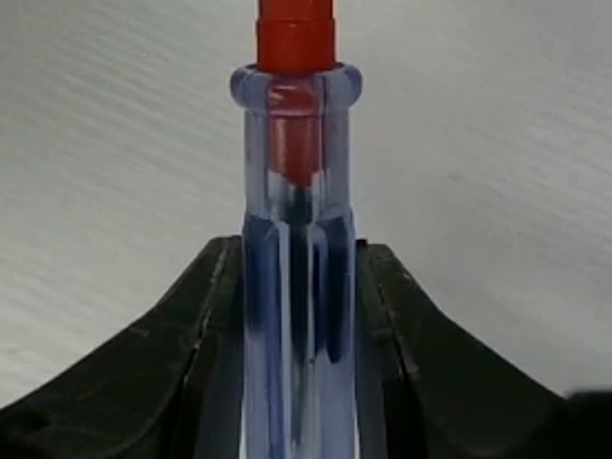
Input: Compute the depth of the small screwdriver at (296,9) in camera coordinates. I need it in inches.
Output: ~5.1 in
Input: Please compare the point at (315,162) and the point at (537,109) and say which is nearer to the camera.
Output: the point at (315,162)
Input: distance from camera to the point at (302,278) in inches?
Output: ~5.5 in
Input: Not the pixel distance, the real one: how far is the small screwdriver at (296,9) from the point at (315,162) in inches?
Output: ~0.9 in
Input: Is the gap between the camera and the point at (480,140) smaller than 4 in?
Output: nope
